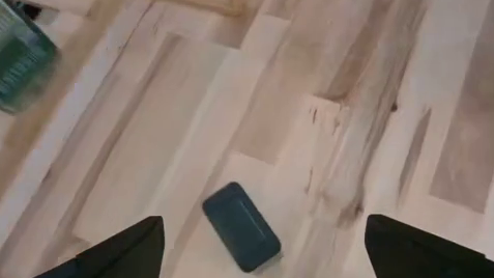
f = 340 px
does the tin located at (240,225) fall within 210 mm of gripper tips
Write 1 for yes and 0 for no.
1
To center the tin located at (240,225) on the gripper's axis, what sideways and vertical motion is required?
left: 1 mm / down: 58 mm
